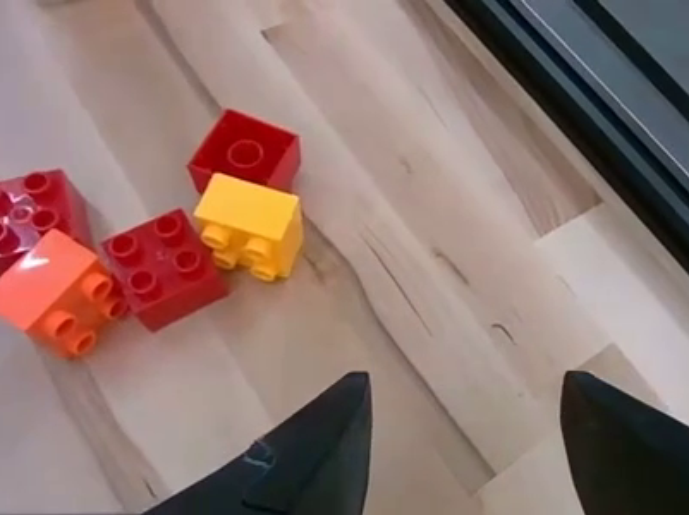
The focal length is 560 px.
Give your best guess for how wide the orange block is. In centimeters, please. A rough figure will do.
Around 4 centimeters.

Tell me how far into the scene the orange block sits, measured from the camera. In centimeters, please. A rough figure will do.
Around 18 centimeters.

